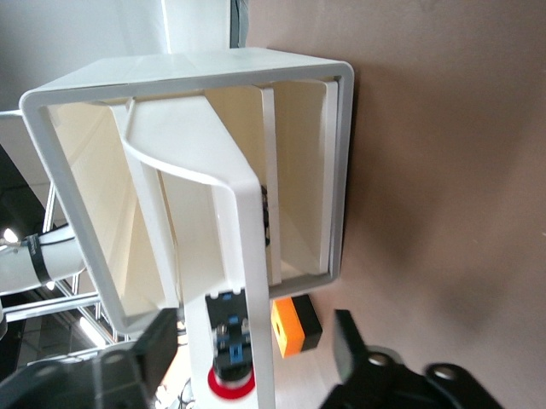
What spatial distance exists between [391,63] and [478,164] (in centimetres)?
11.9

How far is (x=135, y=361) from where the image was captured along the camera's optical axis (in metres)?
0.113

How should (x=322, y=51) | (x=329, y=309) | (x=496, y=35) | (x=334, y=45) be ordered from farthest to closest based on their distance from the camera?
(x=329, y=309)
(x=322, y=51)
(x=334, y=45)
(x=496, y=35)

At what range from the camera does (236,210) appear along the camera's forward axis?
15.6 cm

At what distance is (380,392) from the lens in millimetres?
91

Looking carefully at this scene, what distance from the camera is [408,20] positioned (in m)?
0.251

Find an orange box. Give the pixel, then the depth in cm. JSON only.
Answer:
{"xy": [295, 324], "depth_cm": 54.6}

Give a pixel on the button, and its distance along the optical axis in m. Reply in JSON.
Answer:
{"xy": [235, 359], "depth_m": 0.249}

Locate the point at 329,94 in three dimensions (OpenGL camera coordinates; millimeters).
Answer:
(54, 114, -330)

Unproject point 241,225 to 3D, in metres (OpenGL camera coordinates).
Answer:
(-0.017, -0.008, -0.161)

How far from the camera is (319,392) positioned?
0.606 metres

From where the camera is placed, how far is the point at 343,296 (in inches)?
17.49

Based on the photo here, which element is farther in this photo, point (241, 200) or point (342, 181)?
point (342, 181)

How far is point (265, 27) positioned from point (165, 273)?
465 mm

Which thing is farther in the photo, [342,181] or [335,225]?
[335,225]

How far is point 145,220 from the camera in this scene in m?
0.339

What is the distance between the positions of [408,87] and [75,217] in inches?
12.77

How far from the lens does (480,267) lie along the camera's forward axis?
0.221 meters

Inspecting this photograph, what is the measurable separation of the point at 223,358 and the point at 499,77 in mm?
262
